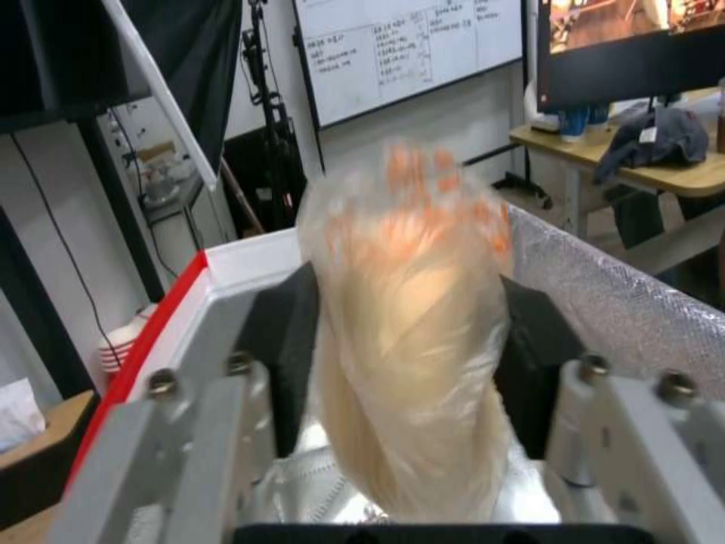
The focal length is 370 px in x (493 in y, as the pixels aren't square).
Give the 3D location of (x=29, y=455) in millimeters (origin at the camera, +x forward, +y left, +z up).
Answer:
(539, 497, -202)

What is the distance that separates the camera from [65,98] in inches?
30.26

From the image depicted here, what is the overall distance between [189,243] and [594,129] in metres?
1.644

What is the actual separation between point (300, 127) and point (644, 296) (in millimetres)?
2429

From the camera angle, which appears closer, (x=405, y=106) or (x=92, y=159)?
(x=92, y=159)

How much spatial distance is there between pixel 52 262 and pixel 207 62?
558 millimetres

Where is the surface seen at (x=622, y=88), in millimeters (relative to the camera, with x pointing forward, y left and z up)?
(1054, -753, 406)

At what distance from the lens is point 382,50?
228.2cm

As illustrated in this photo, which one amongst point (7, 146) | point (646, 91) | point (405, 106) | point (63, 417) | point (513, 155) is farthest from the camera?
point (513, 155)

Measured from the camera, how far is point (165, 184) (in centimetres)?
159.9

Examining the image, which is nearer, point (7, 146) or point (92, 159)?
point (7, 146)

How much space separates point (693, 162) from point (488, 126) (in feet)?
7.004

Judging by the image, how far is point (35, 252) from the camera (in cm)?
75.5

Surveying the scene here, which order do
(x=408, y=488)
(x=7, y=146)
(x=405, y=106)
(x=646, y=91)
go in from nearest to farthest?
(x=408, y=488)
(x=7, y=146)
(x=646, y=91)
(x=405, y=106)

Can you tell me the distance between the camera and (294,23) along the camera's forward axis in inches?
88.18

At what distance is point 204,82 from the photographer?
1.050 metres

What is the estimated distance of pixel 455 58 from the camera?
244.4 cm

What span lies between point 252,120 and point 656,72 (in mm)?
2190

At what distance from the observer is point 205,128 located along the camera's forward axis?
3.501 feet

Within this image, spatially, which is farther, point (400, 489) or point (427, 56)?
point (427, 56)

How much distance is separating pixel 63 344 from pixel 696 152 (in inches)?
59.71

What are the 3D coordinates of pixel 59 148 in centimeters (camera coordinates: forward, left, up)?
(90.7, 76.6, 23.8)

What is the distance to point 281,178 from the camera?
2.006 metres
